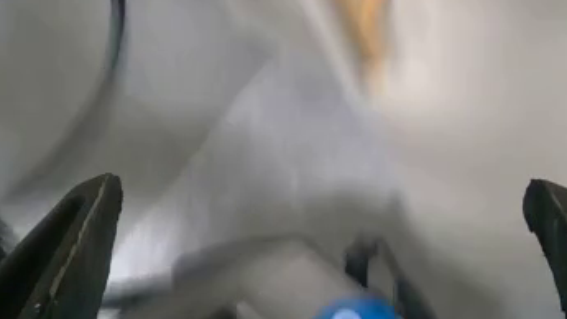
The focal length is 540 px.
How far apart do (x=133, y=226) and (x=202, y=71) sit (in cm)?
29.5

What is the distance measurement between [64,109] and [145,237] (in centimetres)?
29.0

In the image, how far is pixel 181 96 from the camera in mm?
815

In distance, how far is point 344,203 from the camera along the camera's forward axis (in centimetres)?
79.2

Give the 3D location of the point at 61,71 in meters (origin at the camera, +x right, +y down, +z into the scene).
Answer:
(-0.271, -0.107, 0.672)

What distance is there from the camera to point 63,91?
68.7 centimetres

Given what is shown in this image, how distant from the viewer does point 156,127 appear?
0.820 metres

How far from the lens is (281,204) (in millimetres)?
835

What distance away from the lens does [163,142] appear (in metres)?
0.841

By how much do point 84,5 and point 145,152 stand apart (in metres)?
0.251

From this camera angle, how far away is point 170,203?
3.003ft

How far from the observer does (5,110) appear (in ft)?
2.143

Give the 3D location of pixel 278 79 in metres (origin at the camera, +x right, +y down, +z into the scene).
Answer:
(-0.007, -0.132, 0.920)

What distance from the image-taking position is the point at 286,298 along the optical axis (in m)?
0.507

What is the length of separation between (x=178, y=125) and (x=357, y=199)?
0.979 feet

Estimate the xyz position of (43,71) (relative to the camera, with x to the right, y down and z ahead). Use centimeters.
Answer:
(-28.7, -10.4, 65.7)
